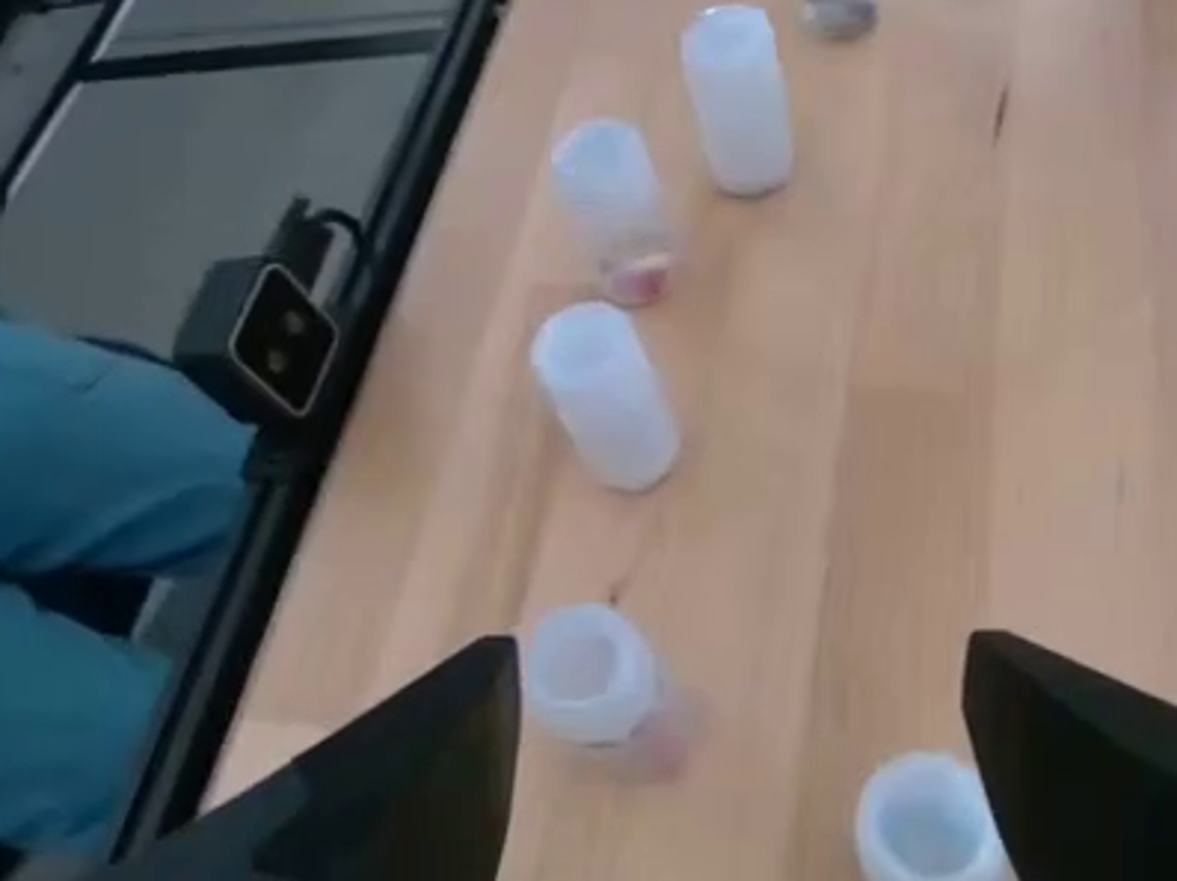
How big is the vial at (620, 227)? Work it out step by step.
Real span ≈ 6.7 cm
Edges: (585, 122), (646, 304)
Span in pixels = √((646 − 585)² + (304 − 122)²) = 192 px
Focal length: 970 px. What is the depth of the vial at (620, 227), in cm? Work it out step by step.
Depth = focal length × real span / span in pixels = 970 × 6.7 / 192 = 33.8 cm
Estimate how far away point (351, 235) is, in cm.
40.9
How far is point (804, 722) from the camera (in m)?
0.275
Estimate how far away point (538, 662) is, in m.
0.237
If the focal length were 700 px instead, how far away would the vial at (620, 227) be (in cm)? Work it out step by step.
Depth = focal length × real span / span in pixels = 700 × 6.7 / 192 = 24.4 cm
